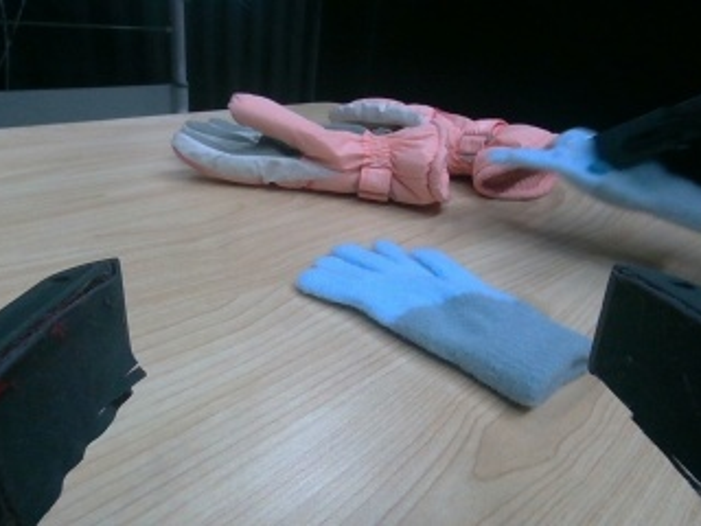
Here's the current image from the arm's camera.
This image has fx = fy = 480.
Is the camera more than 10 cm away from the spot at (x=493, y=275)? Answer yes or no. yes
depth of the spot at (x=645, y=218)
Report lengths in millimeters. I'd say 403 mm.
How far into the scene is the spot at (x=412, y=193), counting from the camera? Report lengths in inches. It's 13.4 in away.
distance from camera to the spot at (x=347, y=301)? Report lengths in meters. 0.229 m from the camera.
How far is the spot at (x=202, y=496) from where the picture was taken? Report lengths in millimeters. Around 137 mm.
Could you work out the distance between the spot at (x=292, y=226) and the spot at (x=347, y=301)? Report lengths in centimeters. 9.3 cm or so.
